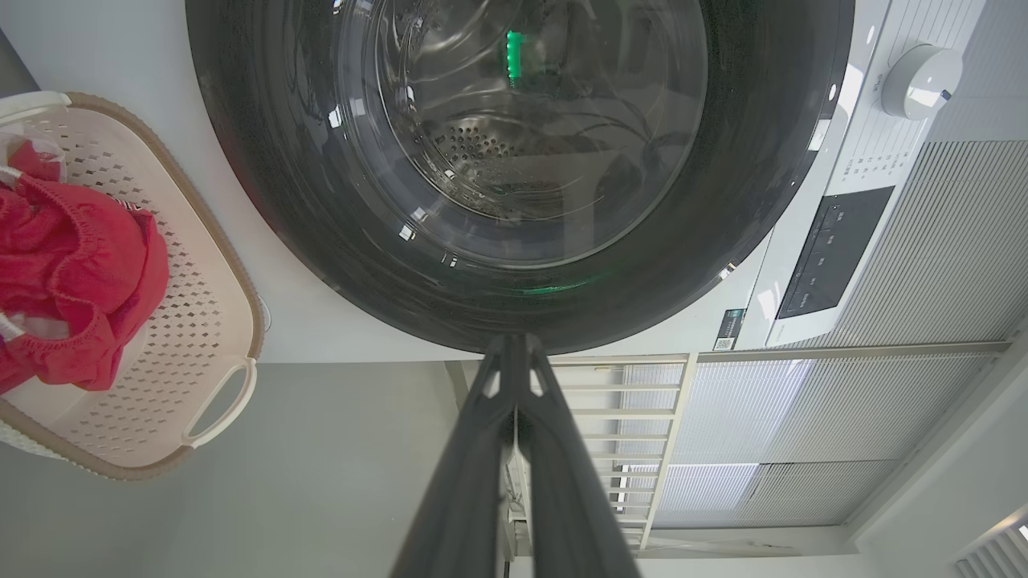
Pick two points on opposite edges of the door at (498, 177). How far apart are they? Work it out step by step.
True size ~ 45.6 cm
Edge pixels: (237, 177), (803, 177)
Size in the image = 803 - 237 = 566 px
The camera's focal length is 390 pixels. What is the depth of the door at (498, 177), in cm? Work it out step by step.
Distance from the camera = focal length * true size / size in the image = 390 * 45.6 / 566 = 31.4 cm
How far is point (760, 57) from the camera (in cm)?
25.8
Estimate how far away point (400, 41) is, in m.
0.335
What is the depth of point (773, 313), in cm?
43.3
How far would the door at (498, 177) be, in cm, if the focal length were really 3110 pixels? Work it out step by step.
Distance from the camera = focal length * true size / size in the image = 3110 * 45.6 / 566 = 250.6 cm
